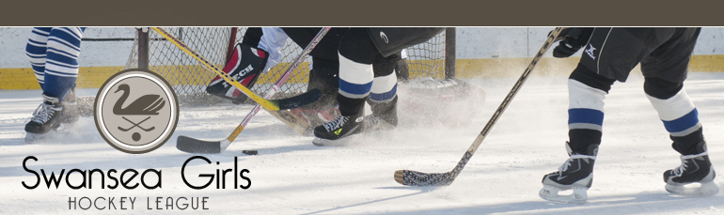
<question>what is distance of the hockey stick seen at (453, 174) to the camera</question>
<answer>484cm</answer>
<question>Need depth of the black hockey skate seen at (571, 177) from the camera.</question>
<answer>459cm</answer>
<question>Quick one: how much further out is point (389, 36) than point (580, 92)?</question>
<answer>129cm</answer>
<question>how far apart the black hockey skate seen at (571, 177) and the hockey stick seen at (453, 174)</question>
<answer>58cm</answer>
<question>Depth reading at the black hockey shorts seen at (640, 50)?</question>
<answer>445cm</answer>
<question>Tell me how far into the scene point (648, 38) sits, measured from the camera.</question>
<answer>444cm</answer>
<question>depth from camera for point (160, 126)</question>
<answer>432cm</answer>
